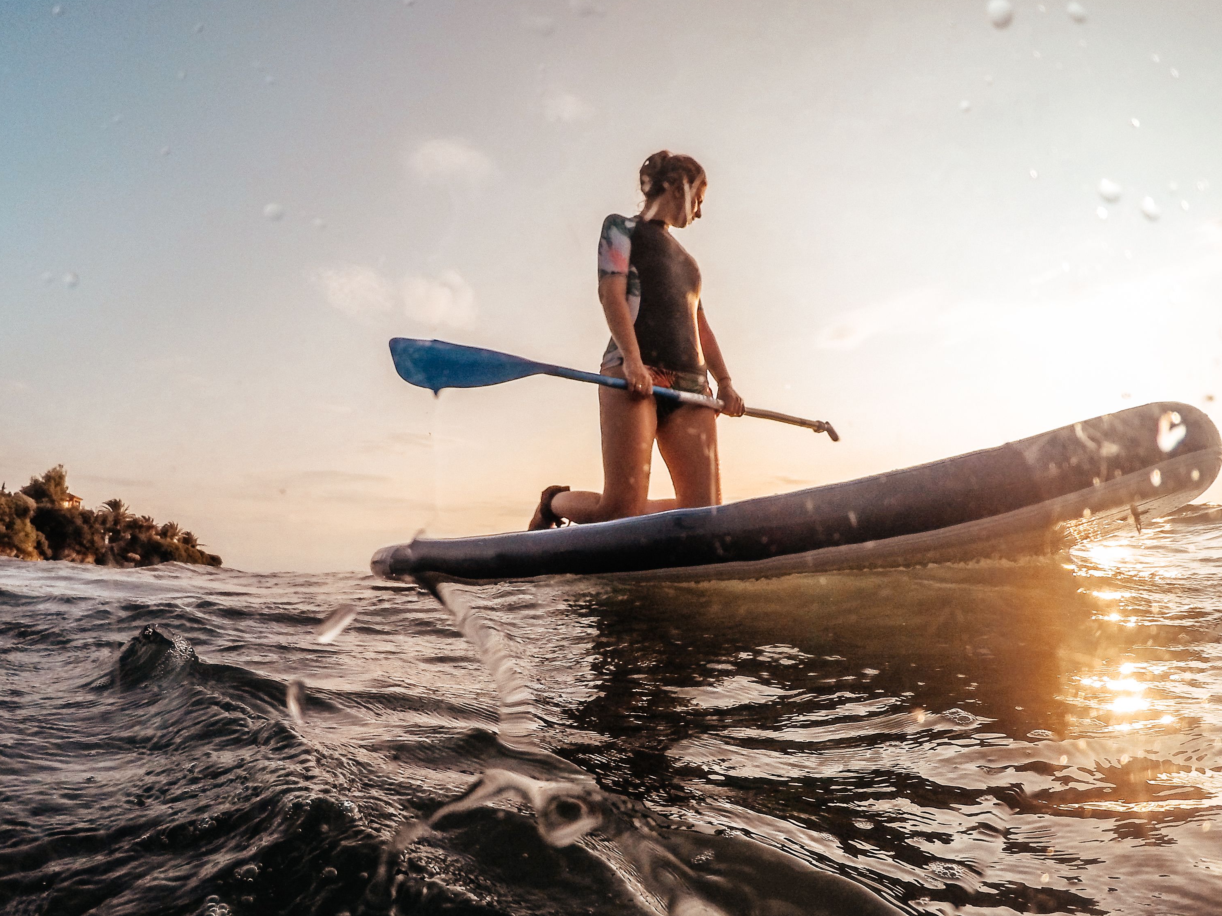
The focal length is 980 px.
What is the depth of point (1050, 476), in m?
2.699
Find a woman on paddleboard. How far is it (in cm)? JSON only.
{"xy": [653, 358], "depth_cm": 347.8}
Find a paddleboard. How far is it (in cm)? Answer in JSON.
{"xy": [873, 514], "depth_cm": 279.4}
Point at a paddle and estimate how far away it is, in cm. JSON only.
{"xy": [509, 369], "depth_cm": 384.7}
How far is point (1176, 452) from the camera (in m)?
2.696
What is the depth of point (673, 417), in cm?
352.2
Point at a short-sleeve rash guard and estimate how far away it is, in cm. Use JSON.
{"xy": [655, 293], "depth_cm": 345.7}
